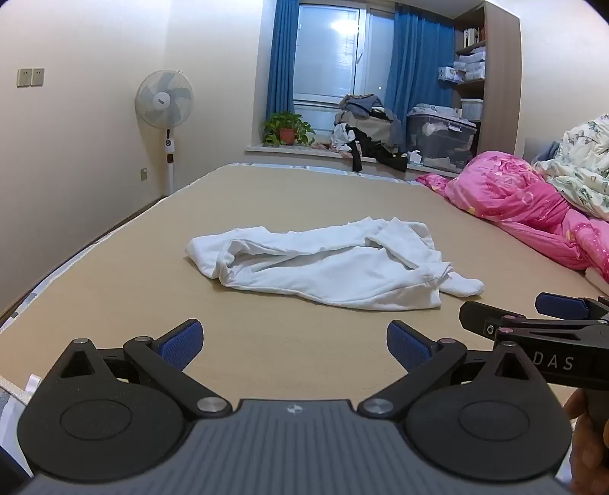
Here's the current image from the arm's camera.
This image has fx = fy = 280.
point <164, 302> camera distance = 424 millimeters
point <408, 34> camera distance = 2158 millimeters
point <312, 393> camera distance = 301 millimeters
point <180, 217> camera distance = 794 millimeters
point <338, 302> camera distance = 461 millimeters
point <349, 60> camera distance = 2518 millimeters
